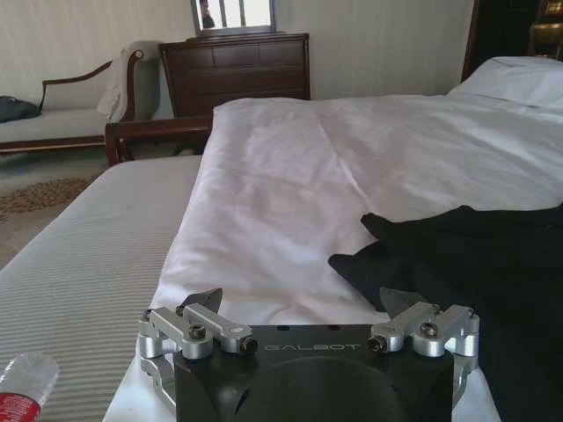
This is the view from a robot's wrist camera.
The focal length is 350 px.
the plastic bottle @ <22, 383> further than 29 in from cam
No

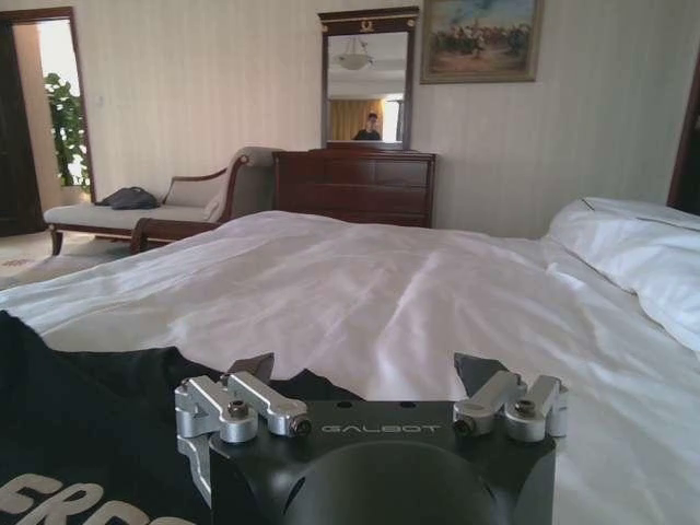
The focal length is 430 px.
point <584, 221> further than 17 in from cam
Yes

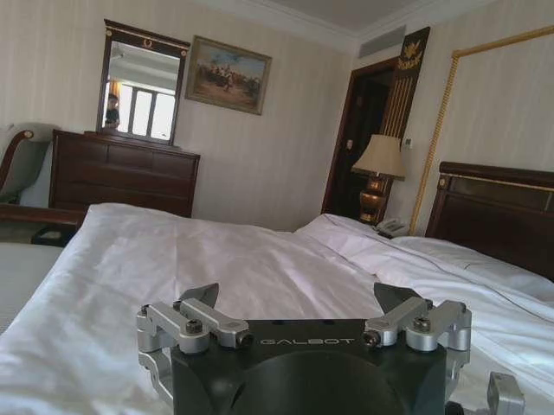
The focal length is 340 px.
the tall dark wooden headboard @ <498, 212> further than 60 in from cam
Yes

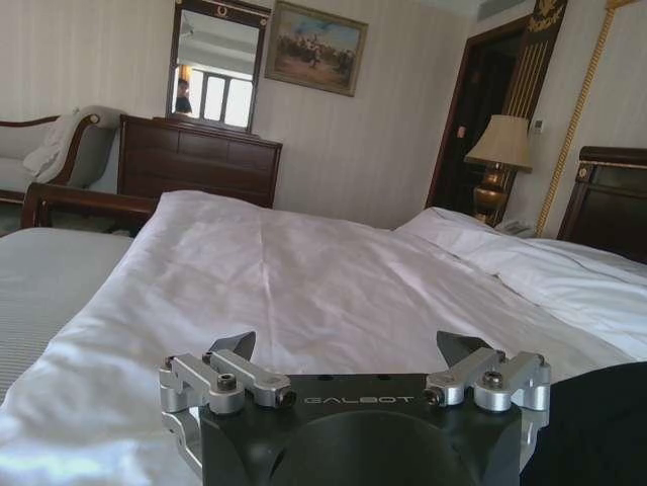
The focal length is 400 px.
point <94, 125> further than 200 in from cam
No

